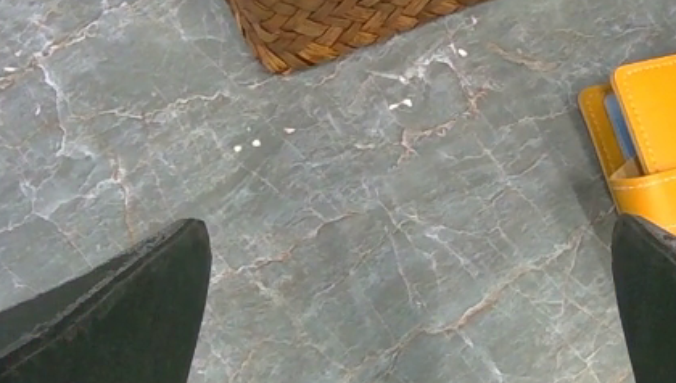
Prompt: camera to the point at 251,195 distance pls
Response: Close to 26.7 cm.

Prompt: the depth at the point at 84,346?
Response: Estimated at 10.2 cm.

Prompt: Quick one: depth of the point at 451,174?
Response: Around 26.5 cm.

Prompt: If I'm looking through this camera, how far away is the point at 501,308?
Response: 25.2 cm from the camera.

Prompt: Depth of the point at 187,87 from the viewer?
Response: Close to 27.9 cm.

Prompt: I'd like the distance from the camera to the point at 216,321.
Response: It's roughly 25.7 cm from the lens.

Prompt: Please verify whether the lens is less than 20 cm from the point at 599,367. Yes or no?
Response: no

